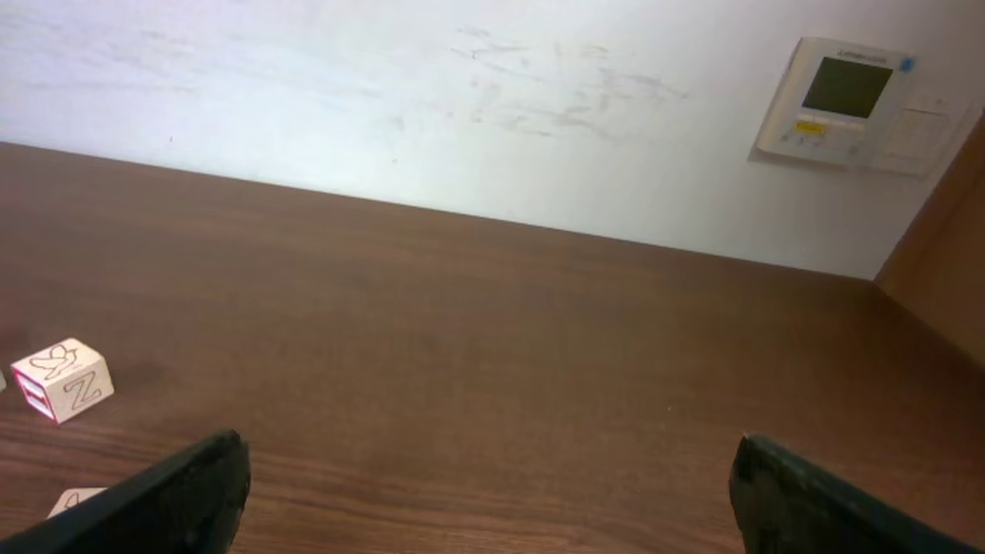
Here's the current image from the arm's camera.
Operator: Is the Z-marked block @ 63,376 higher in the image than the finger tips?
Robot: Yes
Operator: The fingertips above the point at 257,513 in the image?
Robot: Yes
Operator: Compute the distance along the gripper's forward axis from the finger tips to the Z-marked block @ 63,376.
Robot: 0.148 meters
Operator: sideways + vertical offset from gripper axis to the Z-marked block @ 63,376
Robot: Left 0.232 meters; down 0.090 meters
